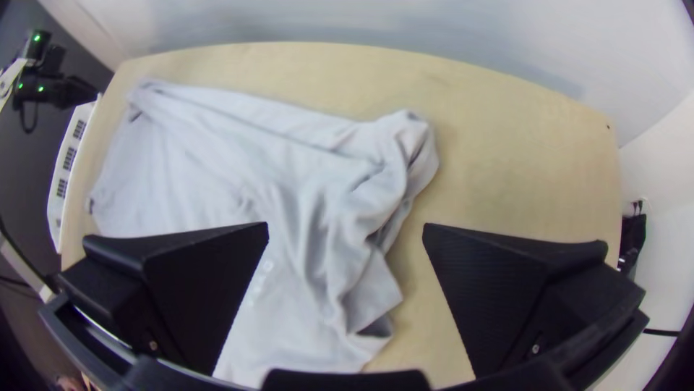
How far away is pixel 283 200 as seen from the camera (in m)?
0.254

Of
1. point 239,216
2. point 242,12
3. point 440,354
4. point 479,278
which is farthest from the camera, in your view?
point 242,12

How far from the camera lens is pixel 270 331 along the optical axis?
212mm

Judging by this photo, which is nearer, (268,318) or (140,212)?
(268,318)

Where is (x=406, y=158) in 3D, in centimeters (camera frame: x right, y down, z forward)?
(4.9, -0.6, 20.4)

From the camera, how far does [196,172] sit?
0.944ft

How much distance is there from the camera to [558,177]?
20.9 centimetres

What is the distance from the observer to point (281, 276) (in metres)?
0.230

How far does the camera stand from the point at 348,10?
1.252ft

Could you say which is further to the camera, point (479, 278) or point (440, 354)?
point (440, 354)

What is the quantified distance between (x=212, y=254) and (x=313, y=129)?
224mm

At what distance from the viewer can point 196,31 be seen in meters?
0.508

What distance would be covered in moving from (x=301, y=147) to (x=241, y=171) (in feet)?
0.261

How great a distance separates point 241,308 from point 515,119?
378mm

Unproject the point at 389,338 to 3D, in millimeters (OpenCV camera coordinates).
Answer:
(40, 165, 194)

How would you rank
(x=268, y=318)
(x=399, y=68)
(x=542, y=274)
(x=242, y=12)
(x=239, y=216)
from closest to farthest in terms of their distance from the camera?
1. (x=542, y=274)
2. (x=268, y=318)
3. (x=239, y=216)
4. (x=399, y=68)
5. (x=242, y=12)

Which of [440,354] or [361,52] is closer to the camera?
[440,354]

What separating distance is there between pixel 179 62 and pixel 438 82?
18.56 inches

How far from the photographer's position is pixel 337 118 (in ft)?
0.904

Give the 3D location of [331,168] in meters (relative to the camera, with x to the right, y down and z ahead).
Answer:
(-0.017, 0.003, 0.258)

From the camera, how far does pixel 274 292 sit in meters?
0.225

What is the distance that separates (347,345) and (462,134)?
0.248 m

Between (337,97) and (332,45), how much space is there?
9.1cm
